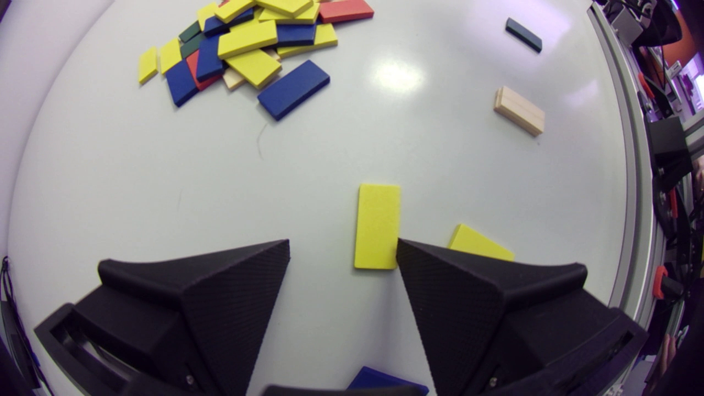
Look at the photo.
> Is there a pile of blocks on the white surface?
Yes, there is.
> Which has the larger depth value, point 510,76 or point 348,245?
point 510,76
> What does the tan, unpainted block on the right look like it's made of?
It looks like it's made of plain wood.
> How far does the table at 165,181 lie from the point of view of this shot?
13.4 cm
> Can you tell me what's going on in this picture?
A black two-fingered gripper is over a white surface with a yellow block between its fingers, while more colored blocks lie scattered and piled around.
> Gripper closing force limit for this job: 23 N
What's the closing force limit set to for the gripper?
23 N
